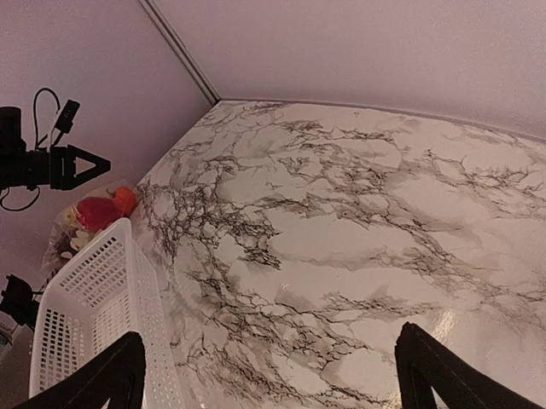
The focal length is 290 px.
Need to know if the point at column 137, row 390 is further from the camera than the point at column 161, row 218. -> No.
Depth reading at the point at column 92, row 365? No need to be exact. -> About 7 centimetres.
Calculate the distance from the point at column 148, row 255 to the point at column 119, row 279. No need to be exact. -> About 7 centimetres.
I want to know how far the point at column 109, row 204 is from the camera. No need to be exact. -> About 62 centimetres.
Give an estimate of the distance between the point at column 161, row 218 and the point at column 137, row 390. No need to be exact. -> About 52 centimetres.
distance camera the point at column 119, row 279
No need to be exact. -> About 47 centimetres.
